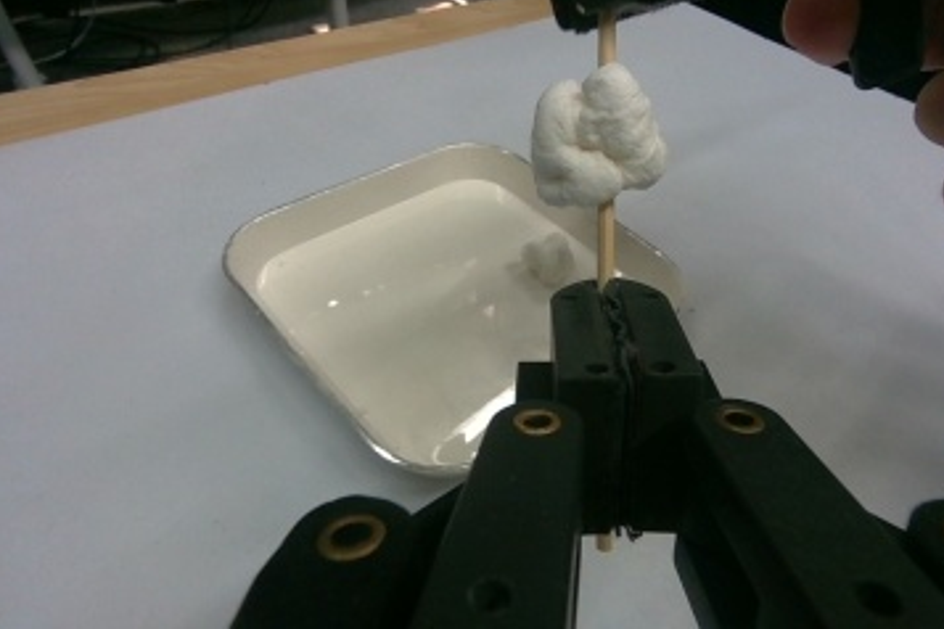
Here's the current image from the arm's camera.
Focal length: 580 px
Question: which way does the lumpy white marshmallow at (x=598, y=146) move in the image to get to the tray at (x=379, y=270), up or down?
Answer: down

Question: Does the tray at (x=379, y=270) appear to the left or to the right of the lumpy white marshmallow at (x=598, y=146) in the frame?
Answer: left

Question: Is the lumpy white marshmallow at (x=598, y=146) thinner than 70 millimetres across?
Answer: Yes

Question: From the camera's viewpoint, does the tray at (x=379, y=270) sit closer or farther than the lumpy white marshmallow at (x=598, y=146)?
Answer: farther

